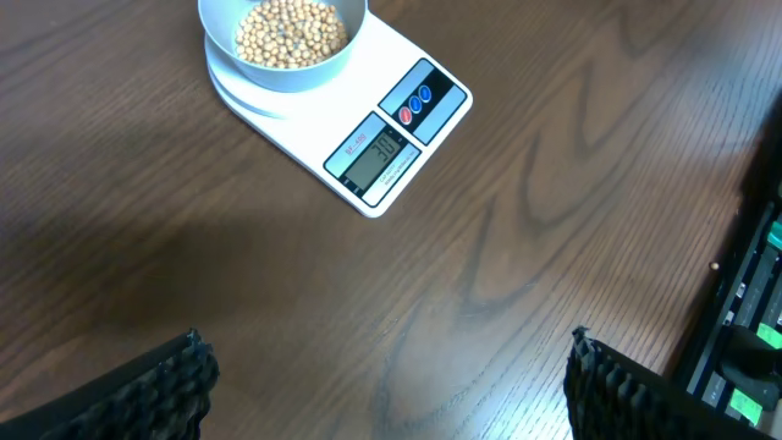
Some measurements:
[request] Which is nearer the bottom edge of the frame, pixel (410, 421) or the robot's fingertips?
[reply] Pixel (410, 421) is nearer the bottom of the frame than the robot's fingertips.
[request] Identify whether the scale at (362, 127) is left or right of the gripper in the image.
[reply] The scale? left.
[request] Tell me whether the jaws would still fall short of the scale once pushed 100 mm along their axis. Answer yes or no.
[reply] Yes.
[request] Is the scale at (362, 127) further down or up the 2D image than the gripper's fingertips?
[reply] In the 2D image, the scale at (362, 127) appears further up.
